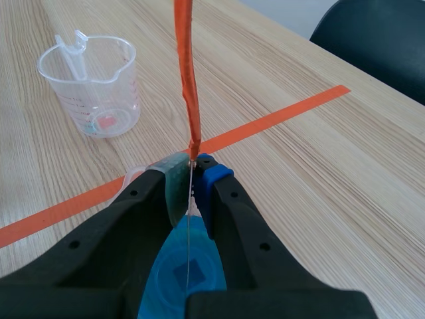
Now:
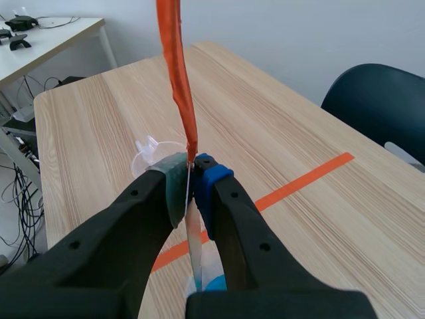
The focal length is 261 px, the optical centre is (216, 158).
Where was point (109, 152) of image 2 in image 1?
[28, 69]
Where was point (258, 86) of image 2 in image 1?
[234, 15]
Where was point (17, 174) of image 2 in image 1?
out of view
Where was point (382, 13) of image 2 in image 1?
out of view
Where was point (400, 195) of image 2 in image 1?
[408, 132]
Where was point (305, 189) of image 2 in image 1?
[291, 121]
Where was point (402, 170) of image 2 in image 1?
[408, 107]
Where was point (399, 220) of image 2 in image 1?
[409, 160]
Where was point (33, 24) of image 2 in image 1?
out of view
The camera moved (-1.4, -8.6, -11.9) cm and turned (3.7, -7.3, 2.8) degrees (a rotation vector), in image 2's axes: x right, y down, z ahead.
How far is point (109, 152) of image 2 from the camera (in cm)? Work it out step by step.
Match in image 1: (28, 69)
Lens distortion: too large to triangulate
Estimated depth ≈ 56.3 cm
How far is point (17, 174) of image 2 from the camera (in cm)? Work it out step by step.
Match in image 1: out of view, so can't triangulate
Estimated depth ≈ 147.7 cm
